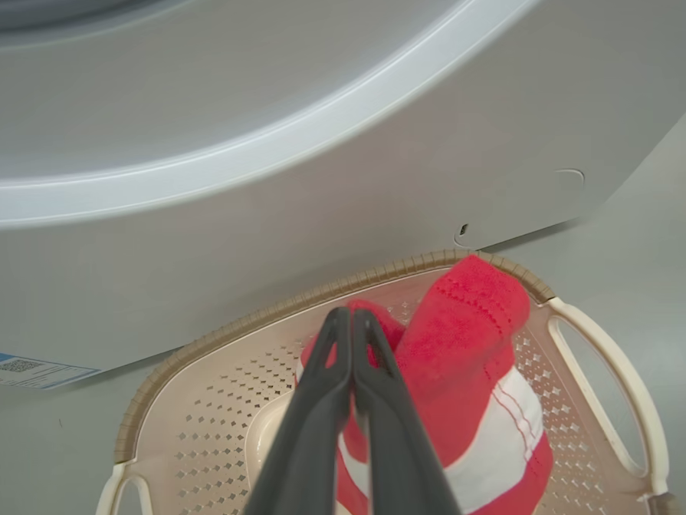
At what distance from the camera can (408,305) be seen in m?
0.254

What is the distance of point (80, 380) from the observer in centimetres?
36.6

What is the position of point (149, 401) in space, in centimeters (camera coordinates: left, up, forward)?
(12.0, -9.0, 23.2)

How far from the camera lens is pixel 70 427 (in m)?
0.368

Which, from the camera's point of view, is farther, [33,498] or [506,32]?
[33,498]

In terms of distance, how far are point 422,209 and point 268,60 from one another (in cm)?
14.2

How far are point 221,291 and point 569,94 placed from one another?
0.252 metres

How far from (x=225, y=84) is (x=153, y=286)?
0.147 metres

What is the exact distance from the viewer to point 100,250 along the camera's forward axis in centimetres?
19.8

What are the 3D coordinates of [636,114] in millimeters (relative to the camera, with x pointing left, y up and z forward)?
(-185, 90, 224)

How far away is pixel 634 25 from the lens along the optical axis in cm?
15.8

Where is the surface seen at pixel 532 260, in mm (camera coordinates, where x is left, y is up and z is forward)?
(-188, -4, 366)

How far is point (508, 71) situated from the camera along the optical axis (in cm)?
16.4

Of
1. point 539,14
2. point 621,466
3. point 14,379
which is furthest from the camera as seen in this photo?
point 14,379

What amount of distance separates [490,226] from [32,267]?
0.311 meters

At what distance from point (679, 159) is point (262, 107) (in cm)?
46.5

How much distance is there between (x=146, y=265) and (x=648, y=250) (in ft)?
1.435

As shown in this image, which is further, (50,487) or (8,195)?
(50,487)

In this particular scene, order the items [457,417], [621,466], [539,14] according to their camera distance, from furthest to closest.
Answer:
[621,466], [539,14], [457,417]

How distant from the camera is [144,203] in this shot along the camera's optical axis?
0.591ft

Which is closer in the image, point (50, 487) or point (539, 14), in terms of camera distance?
point (539, 14)

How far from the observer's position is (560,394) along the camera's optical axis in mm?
215

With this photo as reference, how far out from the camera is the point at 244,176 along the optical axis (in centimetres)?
18.3
